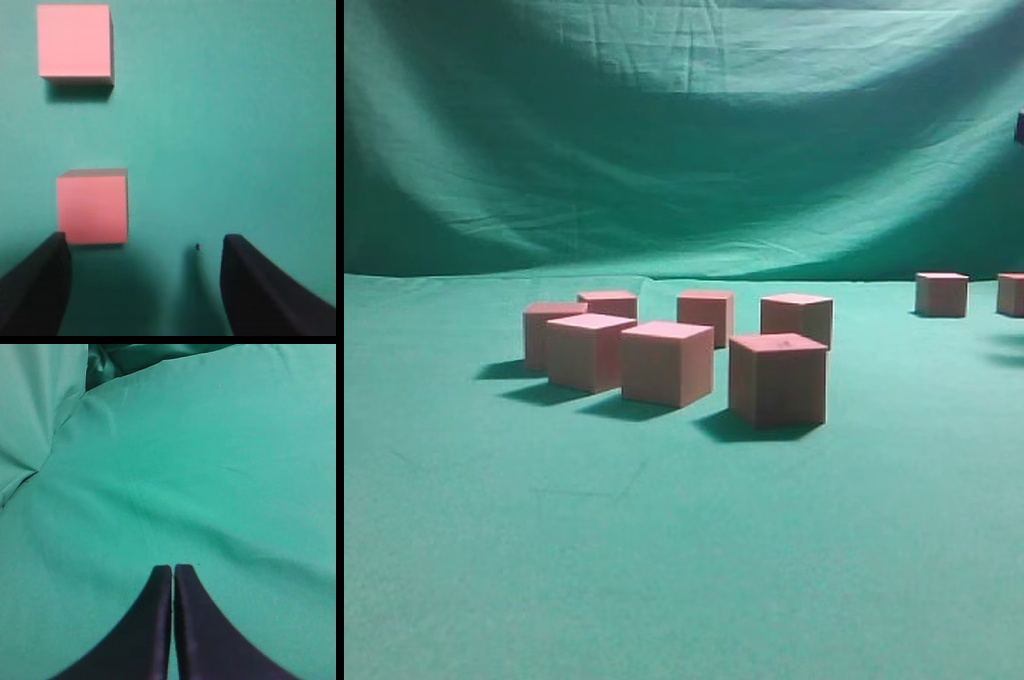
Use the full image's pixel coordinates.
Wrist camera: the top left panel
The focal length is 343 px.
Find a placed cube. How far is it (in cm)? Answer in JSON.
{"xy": [93, 207], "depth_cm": 14.8}
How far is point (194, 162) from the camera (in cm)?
18.3
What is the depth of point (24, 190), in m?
0.179
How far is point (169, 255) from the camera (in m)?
0.185
